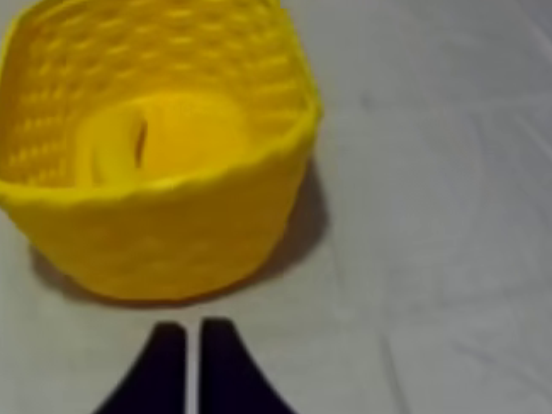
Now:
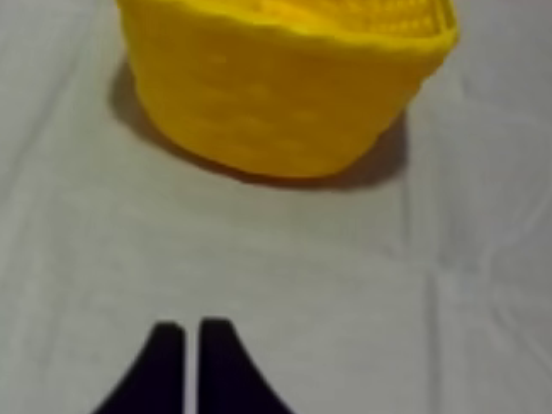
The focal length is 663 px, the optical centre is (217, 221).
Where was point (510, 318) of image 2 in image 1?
[469, 340]
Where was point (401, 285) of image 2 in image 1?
[353, 353]
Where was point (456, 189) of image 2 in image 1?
[382, 226]
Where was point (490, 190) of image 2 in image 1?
[416, 212]
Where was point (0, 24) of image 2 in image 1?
out of view
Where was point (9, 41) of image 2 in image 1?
out of view
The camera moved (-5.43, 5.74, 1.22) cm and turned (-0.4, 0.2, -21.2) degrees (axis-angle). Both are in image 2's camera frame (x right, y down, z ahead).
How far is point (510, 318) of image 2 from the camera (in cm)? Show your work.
Same point in image 1: (469, 340)
Lens distortion: too large to triangulate
Estimated depth ≈ 33.4 cm
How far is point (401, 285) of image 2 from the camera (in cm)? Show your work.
Same point in image 1: (353, 353)
Lens distortion: too large to triangulate
Estimated depth ≈ 33.8 cm
